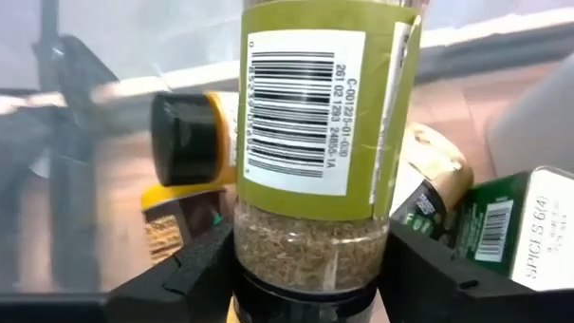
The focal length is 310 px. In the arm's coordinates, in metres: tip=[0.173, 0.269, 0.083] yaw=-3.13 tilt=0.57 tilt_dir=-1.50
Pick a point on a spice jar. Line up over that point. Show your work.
Spice jar: at (323, 123)
Spot straight below the gripper: (301, 227)
Gap right in the image: about 0.003 m
Gap up in the image: about 0.020 m
Image right, in the arm's axes = (cos(yaw), sin(yaw)) = (cos(-3.13), sin(-3.13)) = (-1.000, -0.012)
Image up, in the arm's axes = (-sin(yaw), cos(yaw)) = (0.012, -1.000)
Move = gap right * image right + gap up * image up = 0.003 * (-1.000, -0.012) + 0.020 * (0.012, -1.000) = (-0.003, -0.020) m
New position = tip + move = (0.173, 0.269) + (-0.003, -0.020) = (0.170, 0.249) m
Length of the move = sqrt((-0.003)^2 + (-0.020)^2) = 0.02022 m
Lined up to begin with (within 0.02 m)? 0.02022 >= 0.02, so no
